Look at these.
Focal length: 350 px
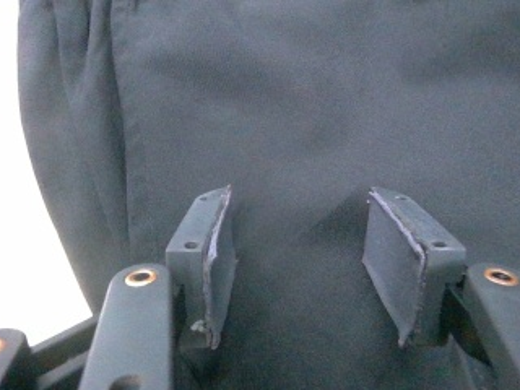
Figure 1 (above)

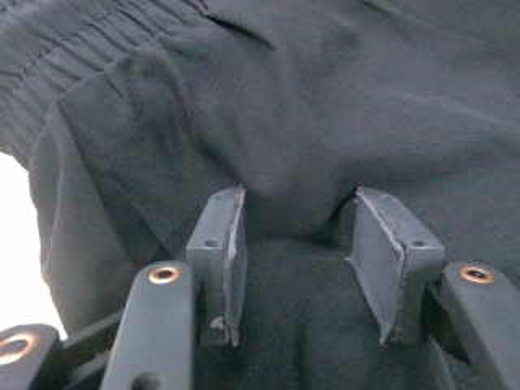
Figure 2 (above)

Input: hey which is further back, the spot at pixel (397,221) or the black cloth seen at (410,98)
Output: the black cloth seen at (410,98)
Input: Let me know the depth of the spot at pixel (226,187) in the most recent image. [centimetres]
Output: around 12.4 cm
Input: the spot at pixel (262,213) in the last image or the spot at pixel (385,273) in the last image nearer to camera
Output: the spot at pixel (385,273) in the last image
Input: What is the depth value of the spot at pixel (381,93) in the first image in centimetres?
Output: around 15.6 cm
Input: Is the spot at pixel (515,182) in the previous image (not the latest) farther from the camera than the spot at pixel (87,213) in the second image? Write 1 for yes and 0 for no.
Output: 1
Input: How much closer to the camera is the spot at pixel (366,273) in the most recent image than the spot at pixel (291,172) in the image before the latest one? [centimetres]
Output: 3.4 cm
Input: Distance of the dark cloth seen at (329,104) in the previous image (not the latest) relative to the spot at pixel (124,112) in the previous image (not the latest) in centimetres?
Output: around 8.4 cm
